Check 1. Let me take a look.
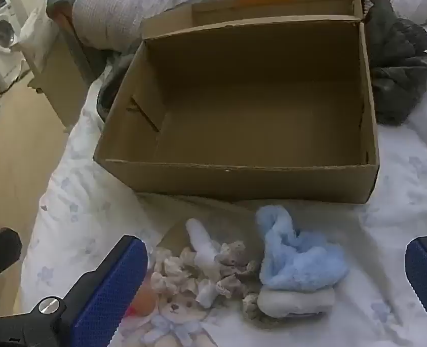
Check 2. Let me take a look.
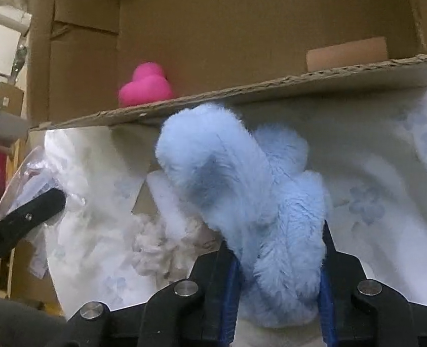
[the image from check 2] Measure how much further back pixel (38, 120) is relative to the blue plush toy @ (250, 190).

Pixel (38, 120) is more remote from the camera than the blue plush toy @ (250, 190) by 5.4 in.

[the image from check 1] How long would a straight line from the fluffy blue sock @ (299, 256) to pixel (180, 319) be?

The vector from the fluffy blue sock @ (299, 256) to pixel (180, 319) has a length of 5.1 in.

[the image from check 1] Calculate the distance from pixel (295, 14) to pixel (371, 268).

Straight-line distance, pixel (295, 14) to pixel (371, 268): 16.4 in.

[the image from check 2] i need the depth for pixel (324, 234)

The camera sees pixel (324, 234) at a depth of 4.0 in.

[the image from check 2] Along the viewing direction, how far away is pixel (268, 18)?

The camera is separated from pixel (268, 18) by 7.8 in.

